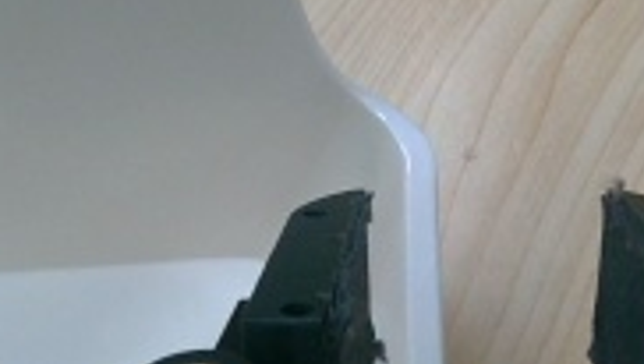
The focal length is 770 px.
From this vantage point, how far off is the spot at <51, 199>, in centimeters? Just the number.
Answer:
19.5
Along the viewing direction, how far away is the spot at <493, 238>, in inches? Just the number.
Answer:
7.6
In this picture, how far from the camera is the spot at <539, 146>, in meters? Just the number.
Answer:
0.206
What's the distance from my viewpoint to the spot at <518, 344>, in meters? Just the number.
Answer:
0.176
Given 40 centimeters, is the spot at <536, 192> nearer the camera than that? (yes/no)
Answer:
Yes.
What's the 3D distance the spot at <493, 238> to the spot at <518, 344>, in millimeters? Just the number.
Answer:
30
